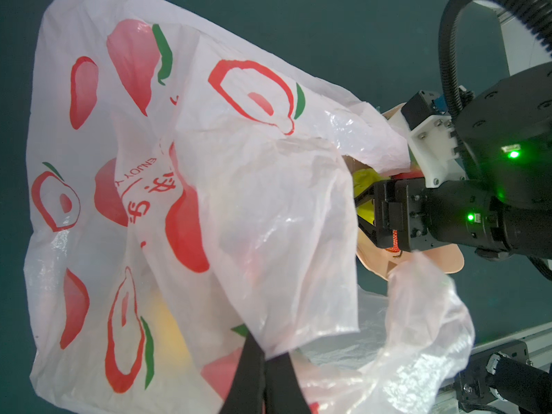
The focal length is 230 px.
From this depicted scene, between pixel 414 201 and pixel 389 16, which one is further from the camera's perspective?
pixel 389 16

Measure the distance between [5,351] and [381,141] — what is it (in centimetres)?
38.5

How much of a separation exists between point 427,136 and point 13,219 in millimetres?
395

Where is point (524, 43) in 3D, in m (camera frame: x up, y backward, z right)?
(0.393, -0.641, 0.636)

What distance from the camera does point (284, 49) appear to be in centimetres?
35.5

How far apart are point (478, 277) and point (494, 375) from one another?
5.98 inches

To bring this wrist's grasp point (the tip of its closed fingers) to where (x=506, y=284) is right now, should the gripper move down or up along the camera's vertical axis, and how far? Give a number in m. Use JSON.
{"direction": "down", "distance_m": 0.097}

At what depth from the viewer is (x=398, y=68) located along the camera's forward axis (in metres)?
0.455

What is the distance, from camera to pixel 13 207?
206mm

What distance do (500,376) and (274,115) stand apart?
1.913 ft

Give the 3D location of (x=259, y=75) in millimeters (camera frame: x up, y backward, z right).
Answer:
(72, -134, -10)

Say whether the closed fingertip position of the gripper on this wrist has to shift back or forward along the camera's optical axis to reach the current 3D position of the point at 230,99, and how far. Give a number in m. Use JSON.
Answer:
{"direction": "forward", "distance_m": 0.020}

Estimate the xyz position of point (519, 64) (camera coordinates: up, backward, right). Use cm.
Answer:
(34.9, -64.8, 63.0)

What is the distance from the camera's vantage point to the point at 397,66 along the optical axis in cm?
45.5

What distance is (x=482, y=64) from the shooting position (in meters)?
0.573

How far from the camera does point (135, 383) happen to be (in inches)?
6.26

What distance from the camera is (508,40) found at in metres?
0.651

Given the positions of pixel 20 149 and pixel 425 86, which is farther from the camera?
pixel 425 86

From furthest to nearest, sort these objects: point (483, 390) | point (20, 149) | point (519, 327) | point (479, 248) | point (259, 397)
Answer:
point (519, 327) → point (483, 390) → point (20, 149) → point (479, 248) → point (259, 397)

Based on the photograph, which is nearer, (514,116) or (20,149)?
(514,116)

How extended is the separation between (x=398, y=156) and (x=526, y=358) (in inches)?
21.01

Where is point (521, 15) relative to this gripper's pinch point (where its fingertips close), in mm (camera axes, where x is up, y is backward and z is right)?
(128, -13, 113)

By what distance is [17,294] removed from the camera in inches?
7.94

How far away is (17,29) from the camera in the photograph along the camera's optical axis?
0.221 m

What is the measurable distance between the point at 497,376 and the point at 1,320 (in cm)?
69.9

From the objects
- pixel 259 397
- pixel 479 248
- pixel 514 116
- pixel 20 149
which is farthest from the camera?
pixel 20 149

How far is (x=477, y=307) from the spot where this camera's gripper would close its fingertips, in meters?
0.543
